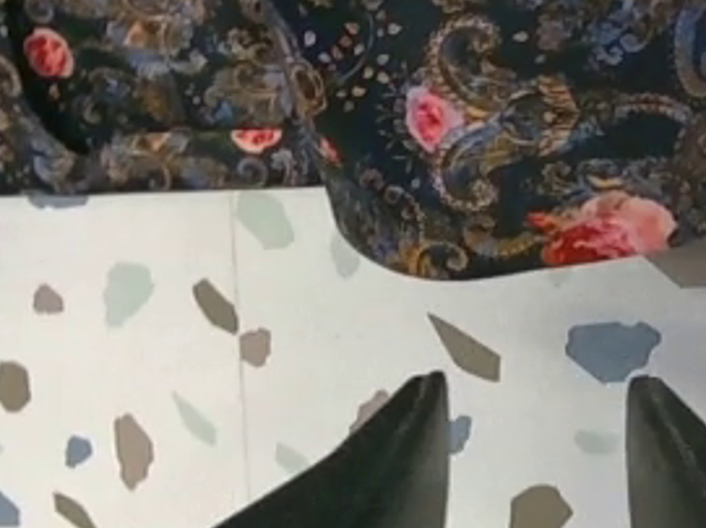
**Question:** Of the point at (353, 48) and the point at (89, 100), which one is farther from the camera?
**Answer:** The point at (89, 100).

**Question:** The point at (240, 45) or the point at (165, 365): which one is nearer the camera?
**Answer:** The point at (240, 45).

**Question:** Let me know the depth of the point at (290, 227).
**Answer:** 8.7 in.

